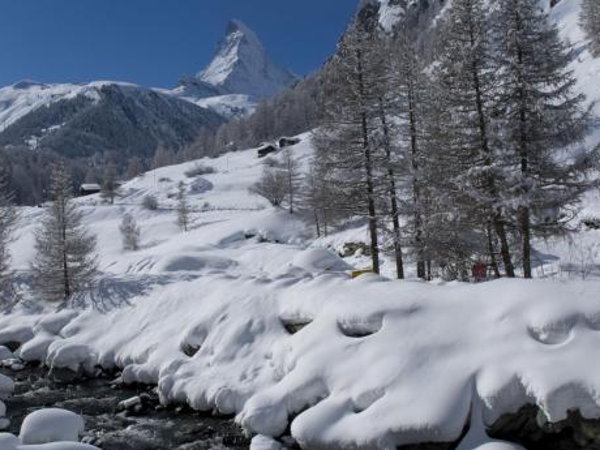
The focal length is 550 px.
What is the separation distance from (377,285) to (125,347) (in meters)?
11.6

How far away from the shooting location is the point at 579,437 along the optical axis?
438 inches

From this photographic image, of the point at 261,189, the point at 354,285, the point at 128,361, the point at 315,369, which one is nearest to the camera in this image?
the point at 315,369

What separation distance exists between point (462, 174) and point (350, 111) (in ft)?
23.1

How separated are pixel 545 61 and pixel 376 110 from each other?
23.9 feet

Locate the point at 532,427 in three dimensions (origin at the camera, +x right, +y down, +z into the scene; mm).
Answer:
(4844, 4213, 11607)

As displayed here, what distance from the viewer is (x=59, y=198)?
36.1 meters

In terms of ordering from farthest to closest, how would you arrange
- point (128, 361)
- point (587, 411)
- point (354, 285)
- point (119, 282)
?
point (119, 282)
point (128, 361)
point (354, 285)
point (587, 411)

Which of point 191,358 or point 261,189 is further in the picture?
point 261,189

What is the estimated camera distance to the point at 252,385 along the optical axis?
638 inches

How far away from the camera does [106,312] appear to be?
27315mm

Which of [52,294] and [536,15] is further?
[52,294]

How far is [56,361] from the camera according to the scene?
22.6 metres

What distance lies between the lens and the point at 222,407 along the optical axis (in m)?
16.0

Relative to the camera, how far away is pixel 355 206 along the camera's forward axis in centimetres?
2479

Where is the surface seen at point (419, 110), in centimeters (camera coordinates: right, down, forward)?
(541, -521, 2527)

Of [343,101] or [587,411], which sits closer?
[587,411]

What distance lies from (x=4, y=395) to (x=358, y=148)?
16.8 meters

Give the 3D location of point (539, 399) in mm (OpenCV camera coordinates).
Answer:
(4884, 3573, 11396)

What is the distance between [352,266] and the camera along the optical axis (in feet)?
125

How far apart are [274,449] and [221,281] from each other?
1228cm

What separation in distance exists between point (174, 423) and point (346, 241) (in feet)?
99.3

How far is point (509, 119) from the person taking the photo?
18872 millimetres
